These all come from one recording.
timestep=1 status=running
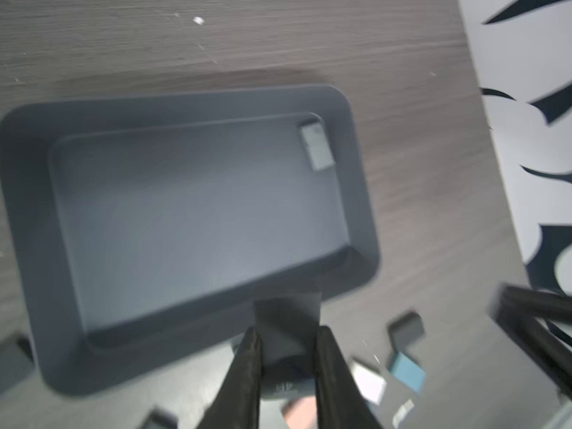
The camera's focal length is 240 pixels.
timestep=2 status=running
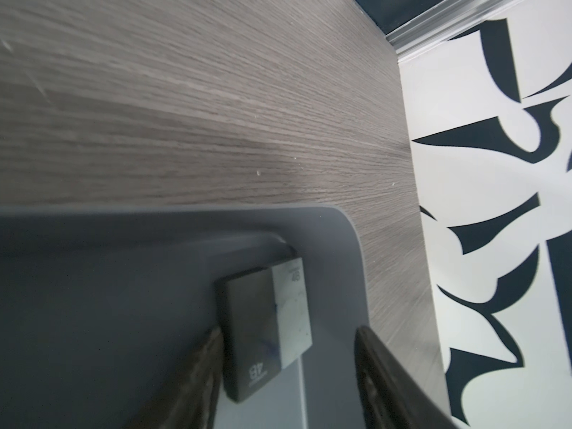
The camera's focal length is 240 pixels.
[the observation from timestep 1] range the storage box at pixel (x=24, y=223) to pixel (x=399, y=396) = 40 centimeters
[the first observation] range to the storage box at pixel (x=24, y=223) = 16 centimeters
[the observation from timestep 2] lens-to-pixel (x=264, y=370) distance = 10 centimeters
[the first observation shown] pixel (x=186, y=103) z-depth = 20 centimeters
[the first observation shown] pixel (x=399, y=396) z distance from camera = 30 centimeters
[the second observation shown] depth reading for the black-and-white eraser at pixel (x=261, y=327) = 10 centimeters
